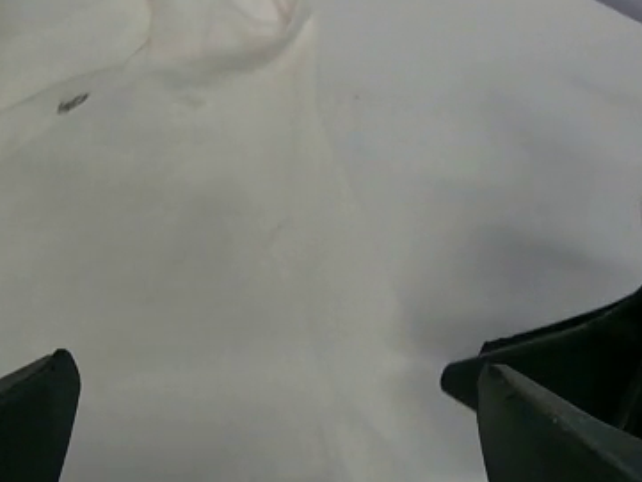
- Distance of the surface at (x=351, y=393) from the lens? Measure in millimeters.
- The range from the camera to the surface at (x=351, y=393) is 378 mm.
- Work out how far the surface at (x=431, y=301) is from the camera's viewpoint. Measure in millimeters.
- Seen from the camera, the surface at (x=431, y=301) lies at a depth of 422 mm.
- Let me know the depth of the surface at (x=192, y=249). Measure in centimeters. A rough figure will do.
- Looking through the camera, the surface at (x=192, y=249) is about 34 cm away.
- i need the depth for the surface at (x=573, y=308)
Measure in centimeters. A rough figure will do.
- The distance from the camera to the surface at (x=573, y=308) is 50 cm.
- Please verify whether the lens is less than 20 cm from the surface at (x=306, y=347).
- no
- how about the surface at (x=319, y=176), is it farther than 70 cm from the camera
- no
